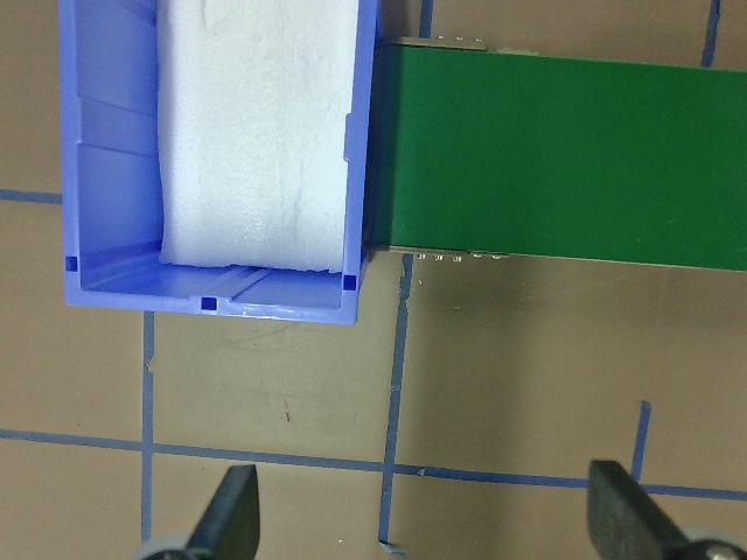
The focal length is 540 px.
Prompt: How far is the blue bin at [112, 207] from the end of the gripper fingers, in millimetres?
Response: The fingertips are 337 mm from the blue bin.

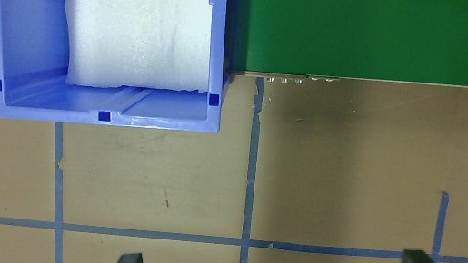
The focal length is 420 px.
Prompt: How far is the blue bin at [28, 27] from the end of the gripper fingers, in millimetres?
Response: The fingertips are 344 mm from the blue bin.

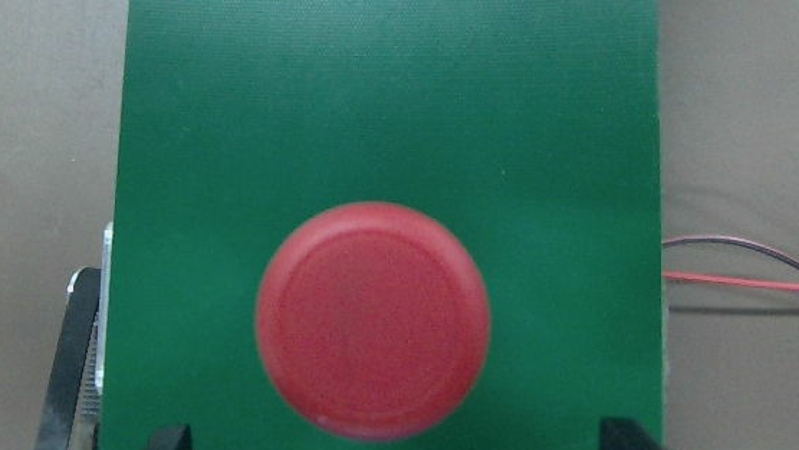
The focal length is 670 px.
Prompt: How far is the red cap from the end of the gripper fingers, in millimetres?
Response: The fingertips are 39 mm from the red cap.

